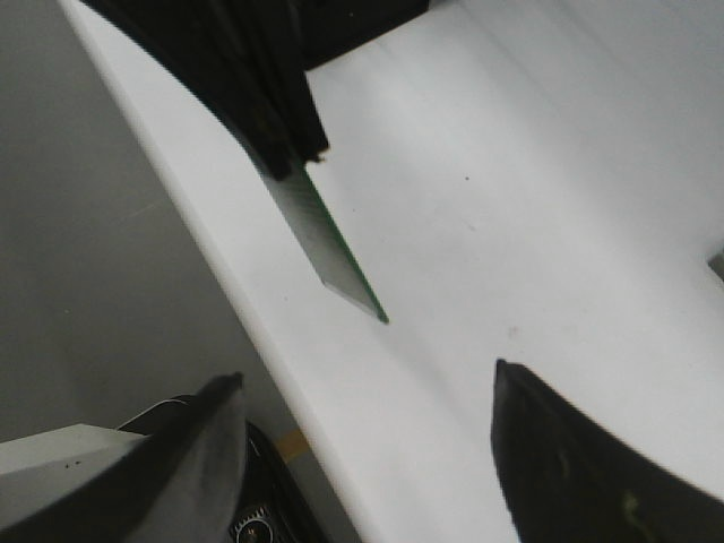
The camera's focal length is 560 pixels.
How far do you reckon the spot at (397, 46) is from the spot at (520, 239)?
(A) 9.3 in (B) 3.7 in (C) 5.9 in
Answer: C
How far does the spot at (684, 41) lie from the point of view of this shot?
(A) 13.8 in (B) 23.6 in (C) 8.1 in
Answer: A
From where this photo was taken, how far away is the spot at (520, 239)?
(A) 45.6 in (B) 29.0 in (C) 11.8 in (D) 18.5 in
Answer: C
